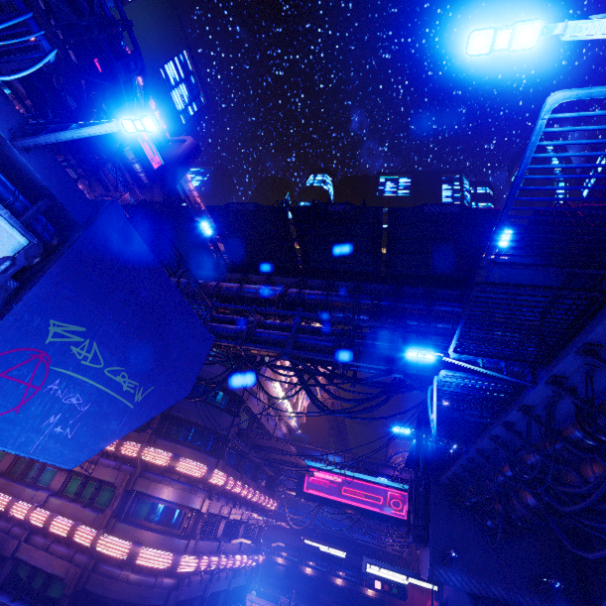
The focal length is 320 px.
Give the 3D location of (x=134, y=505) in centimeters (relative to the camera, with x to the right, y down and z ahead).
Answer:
(-1024, 1228, 1906)

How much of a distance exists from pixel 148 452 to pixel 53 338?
50.8 ft

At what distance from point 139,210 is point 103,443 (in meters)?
11.2

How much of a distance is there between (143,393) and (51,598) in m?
16.9

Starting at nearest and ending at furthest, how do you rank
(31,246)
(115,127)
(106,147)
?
(115,127) < (31,246) < (106,147)

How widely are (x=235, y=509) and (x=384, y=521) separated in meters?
20.0

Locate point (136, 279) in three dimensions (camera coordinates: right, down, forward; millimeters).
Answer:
(-5113, -731, 9684)

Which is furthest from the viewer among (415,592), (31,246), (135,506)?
(415,592)

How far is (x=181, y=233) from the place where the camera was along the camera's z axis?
58.0 ft

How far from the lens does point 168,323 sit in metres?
11.2

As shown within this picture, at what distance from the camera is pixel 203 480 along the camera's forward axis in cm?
2045

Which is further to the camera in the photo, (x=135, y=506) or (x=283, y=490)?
(x=283, y=490)

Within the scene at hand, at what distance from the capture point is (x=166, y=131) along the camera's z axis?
56125mm

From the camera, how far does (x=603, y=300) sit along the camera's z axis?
19.6 ft

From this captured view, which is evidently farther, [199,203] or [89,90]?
[199,203]

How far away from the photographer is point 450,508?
1938 centimetres

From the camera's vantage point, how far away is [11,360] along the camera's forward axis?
21.8ft

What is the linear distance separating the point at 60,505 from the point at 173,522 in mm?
6870

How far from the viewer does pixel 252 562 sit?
92.1 feet

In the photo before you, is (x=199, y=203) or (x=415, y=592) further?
(x=199, y=203)

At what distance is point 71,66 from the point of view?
1406 cm

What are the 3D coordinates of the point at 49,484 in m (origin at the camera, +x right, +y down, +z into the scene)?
(-16.73, 11.95, 20.63)

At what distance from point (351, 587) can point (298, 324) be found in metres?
55.4
